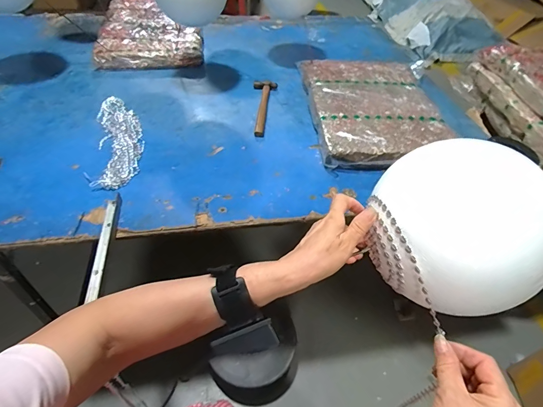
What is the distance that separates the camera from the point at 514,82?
1029mm

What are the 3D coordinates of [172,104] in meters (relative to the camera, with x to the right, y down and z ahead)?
(-0.301, -0.303, 1.030)

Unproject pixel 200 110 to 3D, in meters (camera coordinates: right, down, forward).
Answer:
(-0.211, -0.278, 1.000)

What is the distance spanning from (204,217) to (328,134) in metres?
0.377

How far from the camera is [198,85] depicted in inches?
43.91

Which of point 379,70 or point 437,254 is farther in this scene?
point 379,70

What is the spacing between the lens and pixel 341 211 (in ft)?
1.258

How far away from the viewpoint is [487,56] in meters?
1.123

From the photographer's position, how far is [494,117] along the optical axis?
109.0cm

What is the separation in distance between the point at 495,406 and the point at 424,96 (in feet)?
2.979

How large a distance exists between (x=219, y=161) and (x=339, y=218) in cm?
51.8

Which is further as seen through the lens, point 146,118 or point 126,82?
point 126,82

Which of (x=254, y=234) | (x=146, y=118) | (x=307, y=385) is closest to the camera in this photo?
(x=254, y=234)

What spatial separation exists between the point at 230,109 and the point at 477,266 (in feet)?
2.726

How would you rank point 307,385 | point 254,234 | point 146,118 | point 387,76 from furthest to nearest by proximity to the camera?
point 307,385 → point 387,76 → point 146,118 → point 254,234

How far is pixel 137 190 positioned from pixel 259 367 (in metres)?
0.675

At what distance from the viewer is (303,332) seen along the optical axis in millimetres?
1295

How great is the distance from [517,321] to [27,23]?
219.1 centimetres

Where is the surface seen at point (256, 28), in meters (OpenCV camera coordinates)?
(-0.067, -0.761, 1.461)

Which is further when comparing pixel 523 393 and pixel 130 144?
pixel 523 393

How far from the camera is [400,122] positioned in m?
0.897

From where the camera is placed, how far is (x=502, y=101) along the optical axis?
3.464ft

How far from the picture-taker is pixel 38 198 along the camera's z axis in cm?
73.0
